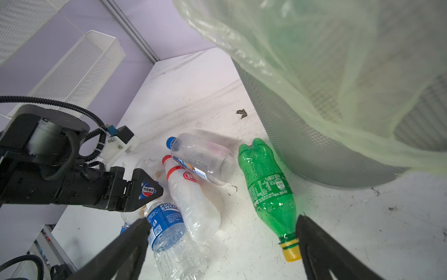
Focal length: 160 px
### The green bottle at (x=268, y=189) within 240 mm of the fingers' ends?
yes

